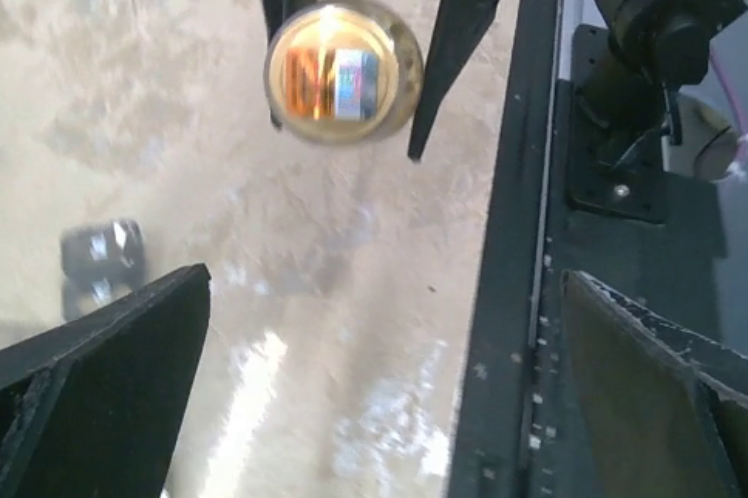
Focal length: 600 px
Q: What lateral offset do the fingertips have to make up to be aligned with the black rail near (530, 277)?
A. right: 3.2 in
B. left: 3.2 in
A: A.
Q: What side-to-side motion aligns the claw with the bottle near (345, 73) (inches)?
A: left: 0.4 in
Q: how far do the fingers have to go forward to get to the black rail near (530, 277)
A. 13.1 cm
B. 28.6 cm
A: A.
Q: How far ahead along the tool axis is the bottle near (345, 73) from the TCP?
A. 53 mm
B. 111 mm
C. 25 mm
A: A.
